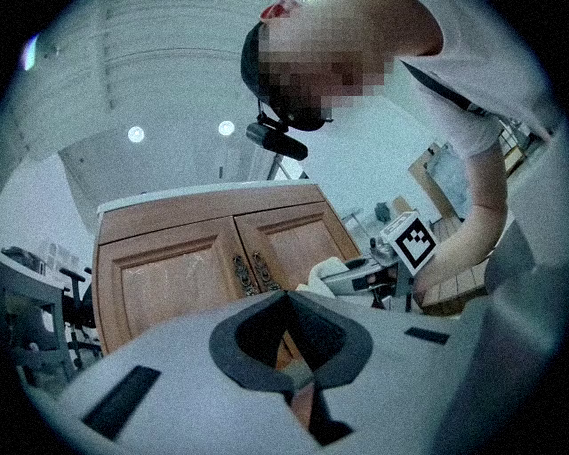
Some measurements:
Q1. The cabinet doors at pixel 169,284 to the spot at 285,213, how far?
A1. about 0.275 m

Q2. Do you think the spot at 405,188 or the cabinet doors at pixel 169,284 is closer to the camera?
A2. the cabinet doors at pixel 169,284

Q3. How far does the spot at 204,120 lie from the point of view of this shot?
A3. about 3.375 m

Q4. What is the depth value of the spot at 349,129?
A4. about 2.268 m

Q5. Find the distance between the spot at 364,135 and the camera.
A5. about 2.078 m

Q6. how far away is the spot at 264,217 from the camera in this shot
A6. about 0.294 m

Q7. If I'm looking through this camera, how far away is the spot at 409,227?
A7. about 0.145 m

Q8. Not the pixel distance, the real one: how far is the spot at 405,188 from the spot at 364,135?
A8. about 1.267 m

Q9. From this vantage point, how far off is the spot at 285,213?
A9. about 0.322 m

